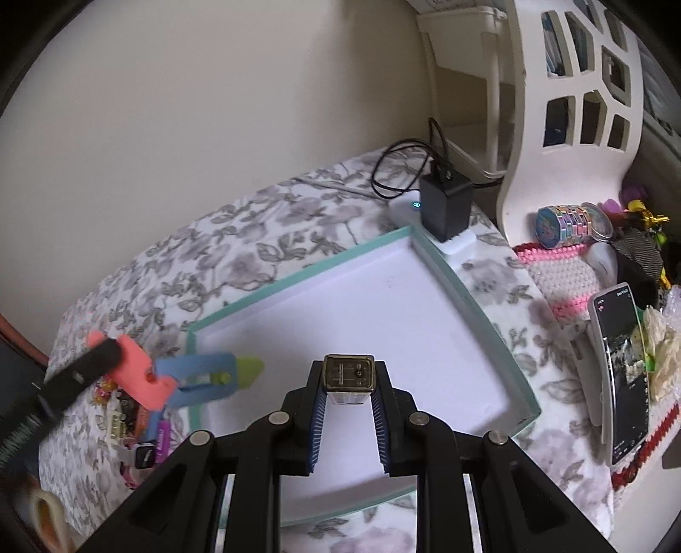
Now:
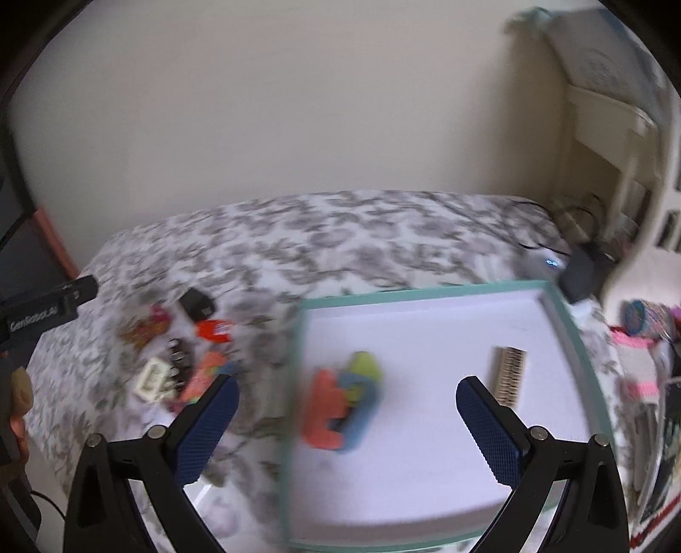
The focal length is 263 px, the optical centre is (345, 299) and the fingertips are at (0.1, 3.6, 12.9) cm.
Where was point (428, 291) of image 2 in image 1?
[287, 279]
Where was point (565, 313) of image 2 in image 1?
[436, 254]
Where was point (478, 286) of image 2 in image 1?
[336, 256]
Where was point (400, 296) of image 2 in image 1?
[263, 293]
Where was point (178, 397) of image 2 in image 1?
[132, 435]
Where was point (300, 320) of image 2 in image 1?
[194, 342]
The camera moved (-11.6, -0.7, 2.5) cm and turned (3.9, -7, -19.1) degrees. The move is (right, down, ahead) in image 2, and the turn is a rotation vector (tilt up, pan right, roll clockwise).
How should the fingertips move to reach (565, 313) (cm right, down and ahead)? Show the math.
Same point in image 1: (436, 254)
Lens distortion: too large to triangulate
Depth ≈ 21.6 cm
Right of the camera ≈ 24.6 cm
Down from the camera ≈ 1.5 cm
From the fingertips = (right, down, depth) - fingertips = (24.6, 1.5, 21.6) - (0.1, 3.6, 12.9) = (24.5, -2.1, 8.7) cm
Between the fingers? no
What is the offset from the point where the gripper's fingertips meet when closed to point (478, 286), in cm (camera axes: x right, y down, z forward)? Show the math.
Same point in image 1: (336, 256)
Lens distortion: too large to triangulate
Depth ≈ 25.6 cm
Right of the camera ≈ 14.2 cm
Down from the camera ≈ -1.5 cm
From the fingertips = (right, down, depth) - fingertips = (14.2, -1.5, 25.6) - (0.1, 3.6, 12.9) = (14.1, -5.1, 12.7) cm
Between the fingers? no
